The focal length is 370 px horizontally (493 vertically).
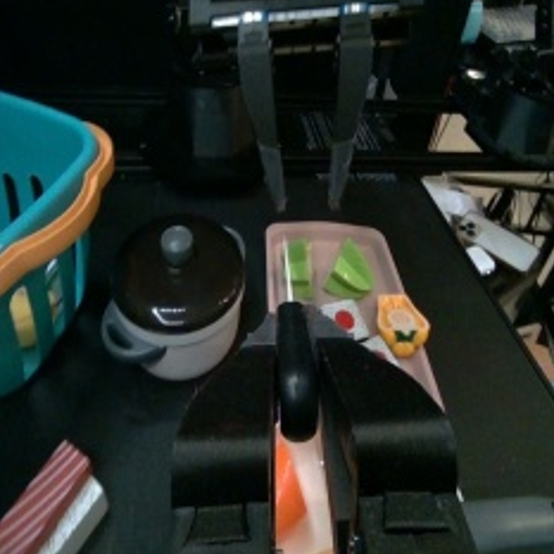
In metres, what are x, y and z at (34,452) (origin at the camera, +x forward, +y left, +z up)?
(0.261, 0.172, -0.094)

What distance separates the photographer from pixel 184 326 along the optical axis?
0.266m

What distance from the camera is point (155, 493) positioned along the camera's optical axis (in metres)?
0.258

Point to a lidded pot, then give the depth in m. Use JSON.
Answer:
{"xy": [179, 300], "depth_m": 0.270}

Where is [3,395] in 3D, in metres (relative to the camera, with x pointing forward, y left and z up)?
(0.277, 0.207, -0.068)

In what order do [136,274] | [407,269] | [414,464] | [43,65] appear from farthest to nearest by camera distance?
1. [43,65]
2. [407,269]
3. [136,274]
4. [414,464]

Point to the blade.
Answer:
[288, 274]

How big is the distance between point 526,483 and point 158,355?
0.289 m

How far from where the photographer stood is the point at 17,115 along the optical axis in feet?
1.057

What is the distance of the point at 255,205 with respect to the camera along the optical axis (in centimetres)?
46.4

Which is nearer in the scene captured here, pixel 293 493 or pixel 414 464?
pixel 414 464

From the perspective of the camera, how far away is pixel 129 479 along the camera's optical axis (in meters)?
0.261

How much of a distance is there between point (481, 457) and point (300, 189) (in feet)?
1.014

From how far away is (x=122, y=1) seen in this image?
54.7 cm

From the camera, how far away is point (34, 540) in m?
0.208

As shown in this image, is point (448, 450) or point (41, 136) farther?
point (41, 136)

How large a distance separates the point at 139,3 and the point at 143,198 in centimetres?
26.5

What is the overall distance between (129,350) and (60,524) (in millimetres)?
87

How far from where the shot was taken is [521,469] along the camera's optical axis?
29.3 cm
